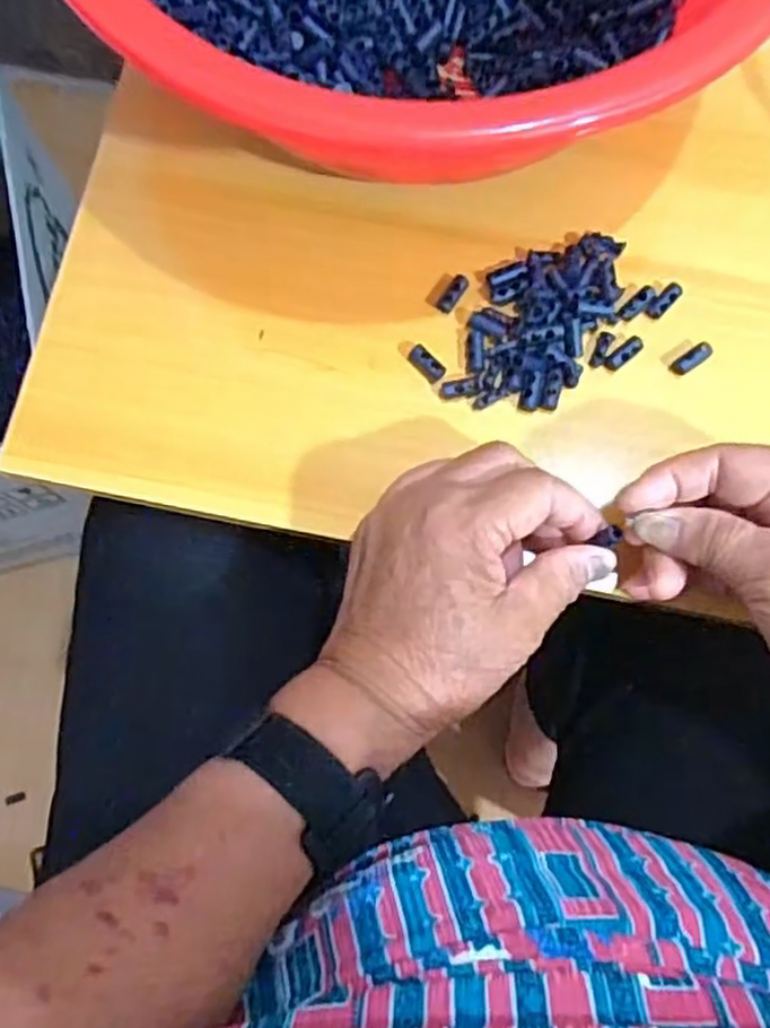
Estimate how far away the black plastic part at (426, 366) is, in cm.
37.4
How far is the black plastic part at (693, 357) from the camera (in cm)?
37.5
